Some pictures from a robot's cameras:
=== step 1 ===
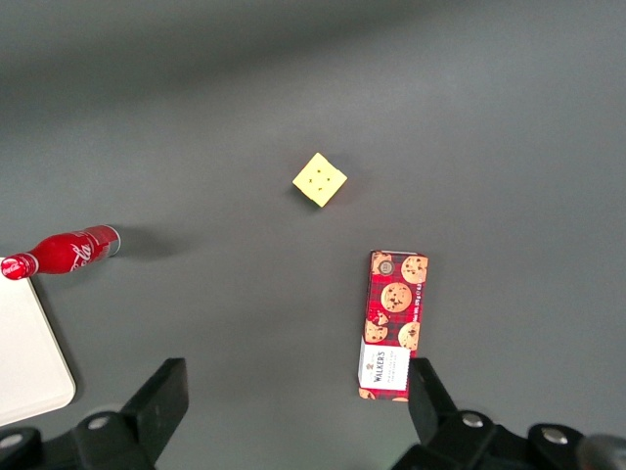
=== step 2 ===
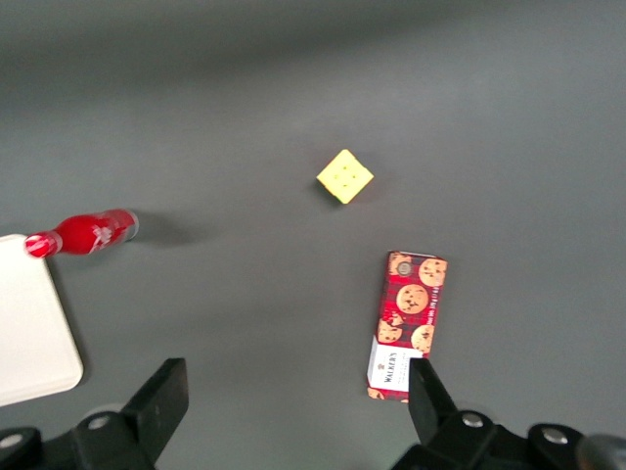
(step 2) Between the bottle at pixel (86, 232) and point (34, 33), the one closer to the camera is the bottle at pixel (86, 232).
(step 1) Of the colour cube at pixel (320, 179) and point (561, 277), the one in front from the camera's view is the colour cube at pixel (320, 179).
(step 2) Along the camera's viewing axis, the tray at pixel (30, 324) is 61.2 cm out.
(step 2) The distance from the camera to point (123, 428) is 10.3 cm.
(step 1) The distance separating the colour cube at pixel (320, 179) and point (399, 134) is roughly 15.5 cm.
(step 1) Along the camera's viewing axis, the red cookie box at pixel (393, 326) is 59.6 cm out.
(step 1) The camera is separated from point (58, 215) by 59.2 cm.
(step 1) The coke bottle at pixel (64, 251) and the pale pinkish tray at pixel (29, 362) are 28.7 cm apart.
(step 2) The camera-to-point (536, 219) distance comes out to 61.5 cm.
